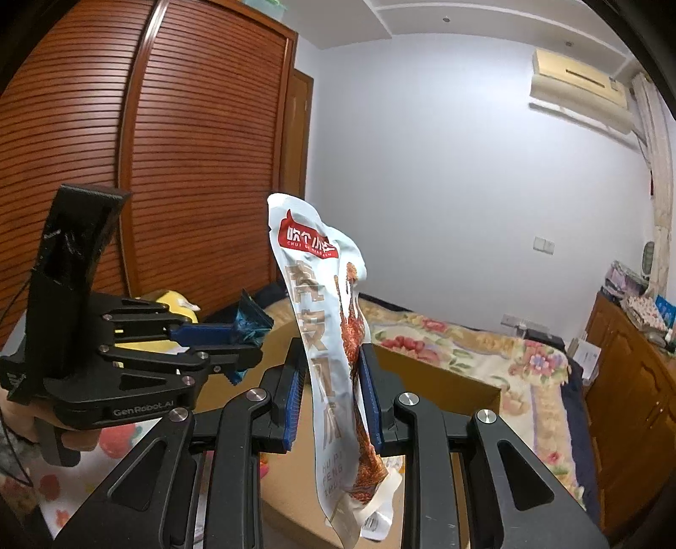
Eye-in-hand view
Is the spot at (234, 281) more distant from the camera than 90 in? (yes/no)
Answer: no
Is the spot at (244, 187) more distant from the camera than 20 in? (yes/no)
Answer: yes
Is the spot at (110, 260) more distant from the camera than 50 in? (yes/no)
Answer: no
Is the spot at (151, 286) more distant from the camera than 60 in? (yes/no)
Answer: no
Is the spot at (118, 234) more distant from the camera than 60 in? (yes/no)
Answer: no
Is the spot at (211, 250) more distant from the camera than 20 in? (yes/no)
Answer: yes
